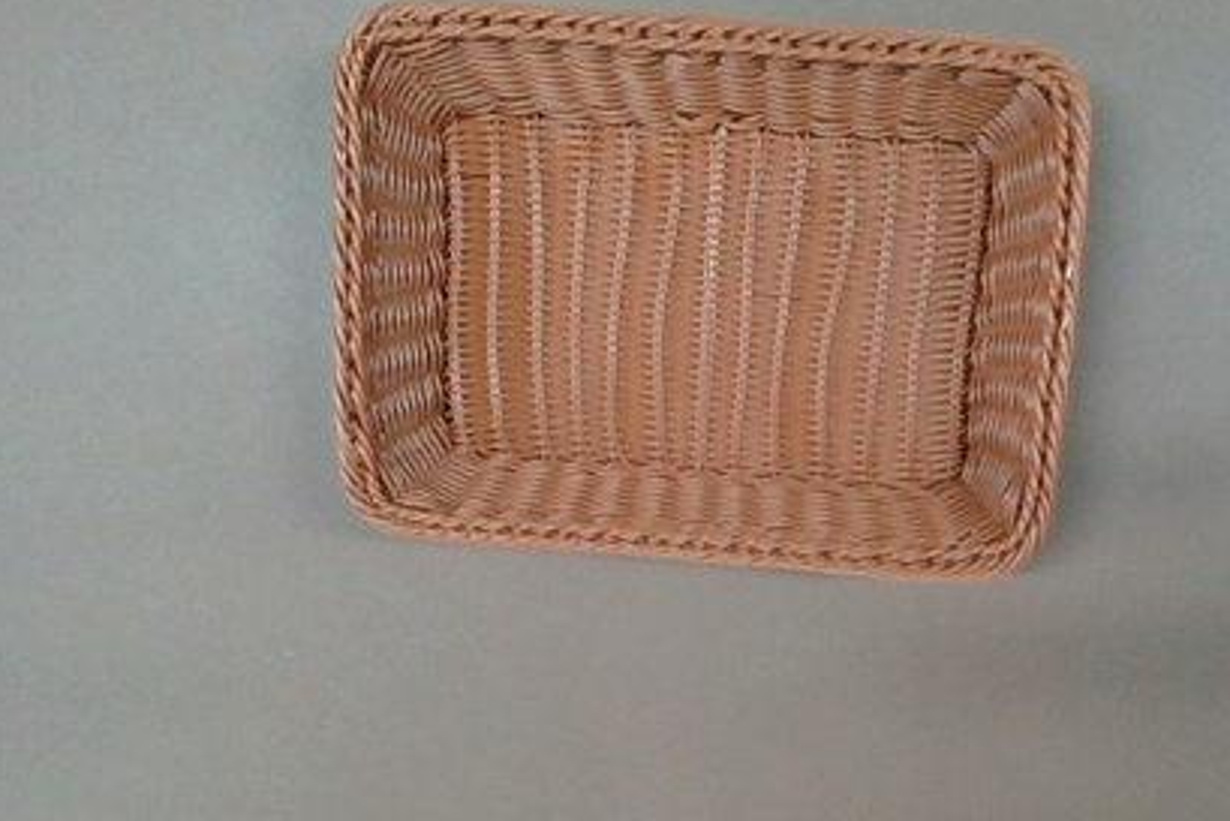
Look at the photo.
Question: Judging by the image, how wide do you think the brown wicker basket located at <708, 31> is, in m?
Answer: approximately 0.25 m

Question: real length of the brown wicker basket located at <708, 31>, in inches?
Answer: approximately 14 in

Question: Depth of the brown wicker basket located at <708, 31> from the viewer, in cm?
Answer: approximately 52 cm

